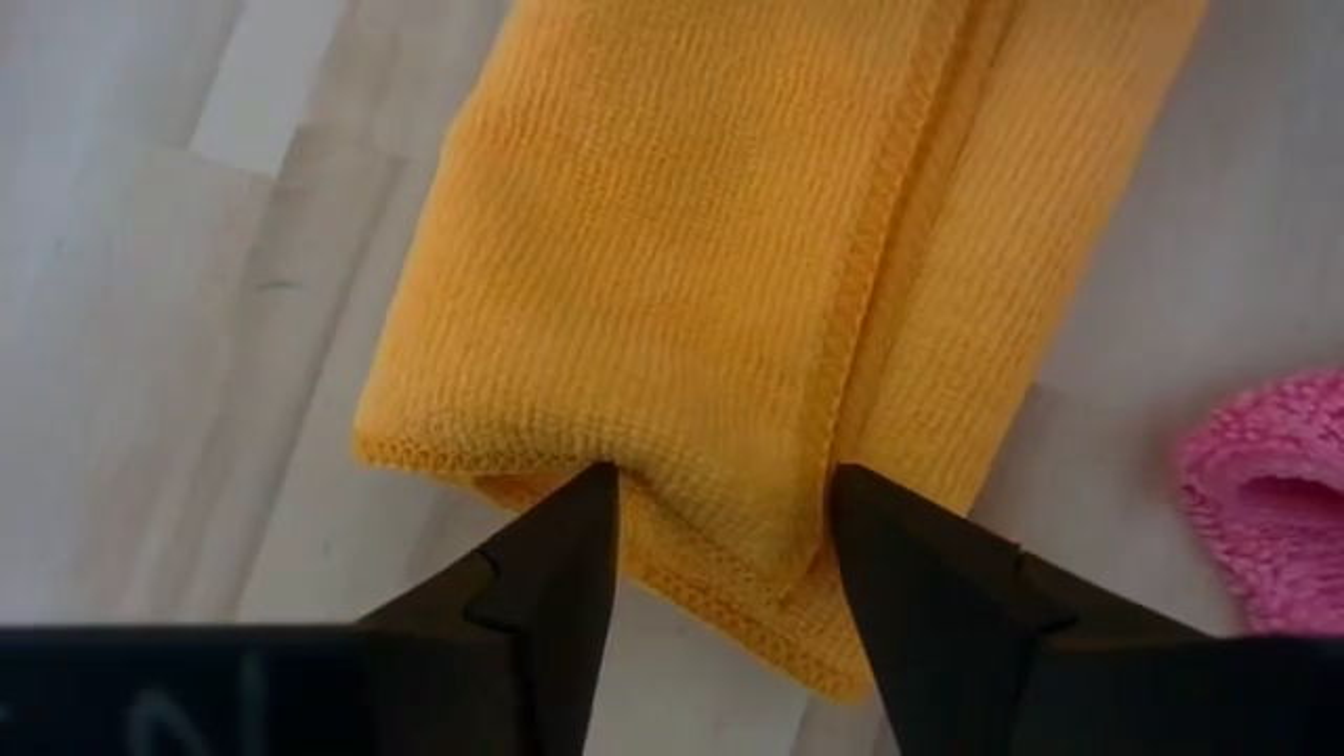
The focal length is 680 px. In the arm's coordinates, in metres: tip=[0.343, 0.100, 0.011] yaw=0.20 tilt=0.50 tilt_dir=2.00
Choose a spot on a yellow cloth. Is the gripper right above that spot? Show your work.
Yellow cloth: pixel (771, 196)
Where the gripper would land: (740, 502)
Error right in the image: about 0.005 m
Error up in the image: about 0.051 m
Image right, in the arm's axes = (cos(yaw), sin(yaw)) = (cos(0.20), sin(0.20)) = (0.980, 0.199)
Image up, in the arm's axes = (-sin(yaw), cos(yaw)) = (-0.199, 0.980)
Move = error right * image right + error up * image up = 0.005 * (0.980, 0.199) + 0.051 * (-0.199, 0.980) = (-0.005, 0.051) m
Goal = tip + move = (0.343, 0.100) + (-0.005, 0.051) = (0.338, 0.151) m
Distance to move = sqrt((-0.005)^2 + 0.051^2) = 0.051 m
Lined up (within 0.02 m)? 0.051 >= 0.02, so no
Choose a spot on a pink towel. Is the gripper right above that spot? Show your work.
Pink towel: pixel (1263, 458)
Where the gripper would land: (740, 502)
Error right in the image: about 0.079 m
Error up in the image: about 0.006 m
Image right, in the arm's axes = (cos(yaw), sin(yaw)) = (cos(0.20), sin(0.20)) = (0.980, 0.199)
Image up, in the arm's axes = (-sin(yaw), cos(yaw)) = (-0.199, 0.980)
Move = error right * image right + error up * image up = 0.079 * (0.980, 0.199) + 0.006 * (-0.199, 0.980) = (0.076, 0.022) m
Goal = tip + move = (0.343, 0.100) + (0.076, 0.022) = (0.419, 0.122) m
Distance to move = sqrt(0.076^2 + 0.022^2) = 0.079 m
Lined up (within 0.02 m)? 0.079 >= 0.02, so no
